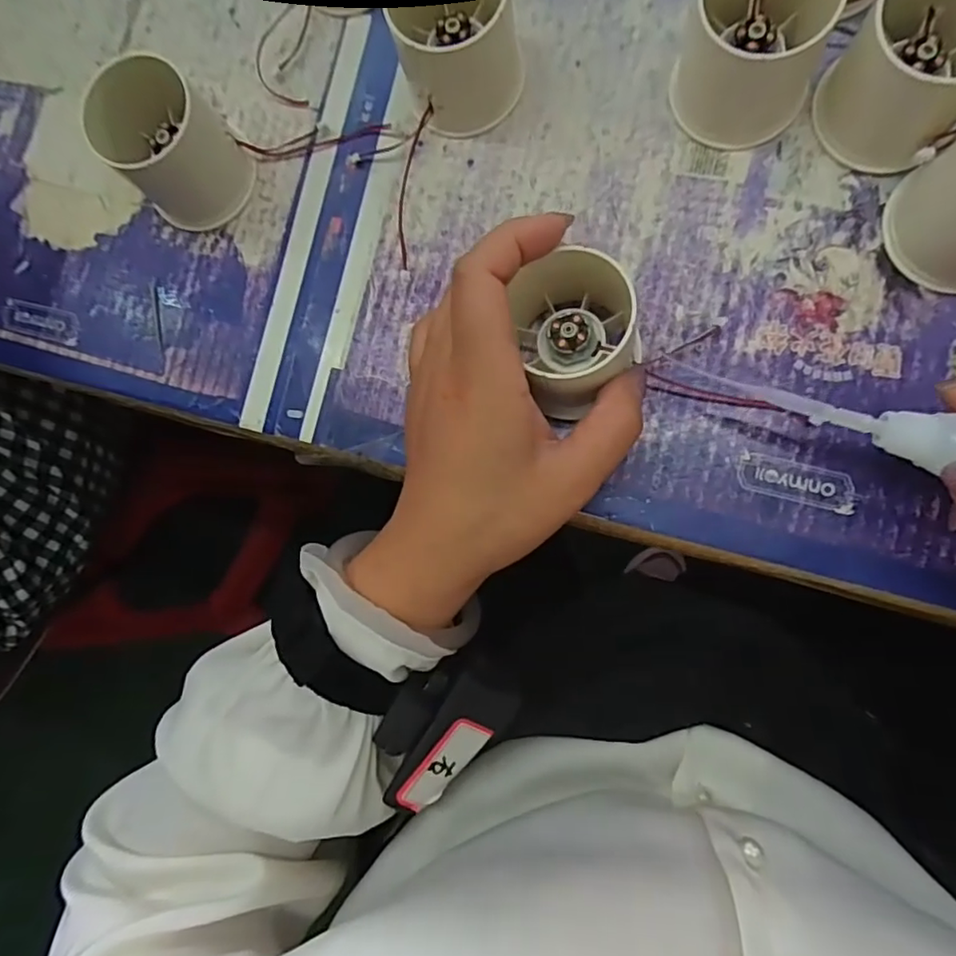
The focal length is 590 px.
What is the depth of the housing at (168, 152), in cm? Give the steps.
Edges: (98, 71), (233, 219)
Actual size ≈ 9.1 cm
Size in the image = √((233 − 98)² + (219 − 71)²) = 200 px
Depth = focal length × actual size / size in the image = 590 × 9.1 / 200 = 26.8 cm
